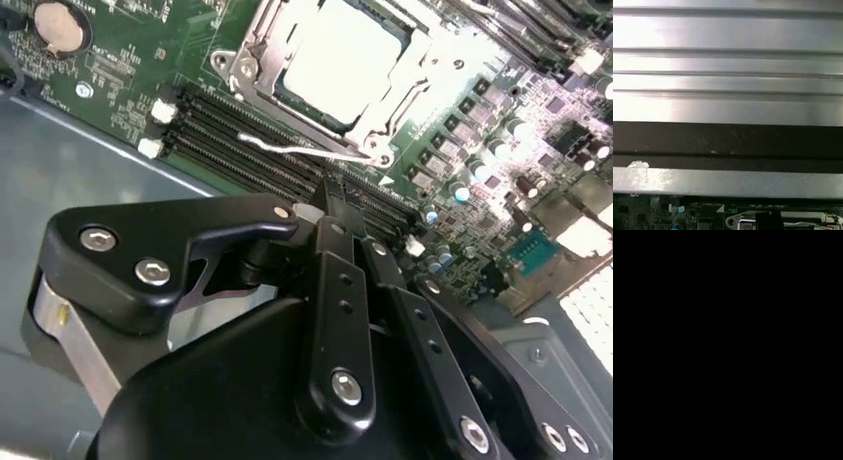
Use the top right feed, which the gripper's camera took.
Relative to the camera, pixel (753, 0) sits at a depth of 0.248 meters.
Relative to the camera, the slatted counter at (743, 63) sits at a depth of 0.246 meters.
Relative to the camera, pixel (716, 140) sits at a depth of 0.065 meters.
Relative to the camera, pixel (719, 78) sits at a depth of 0.248 meters.
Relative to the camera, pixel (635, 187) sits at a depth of 0.067 meters.
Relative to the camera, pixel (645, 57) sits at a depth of 0.255 meters.
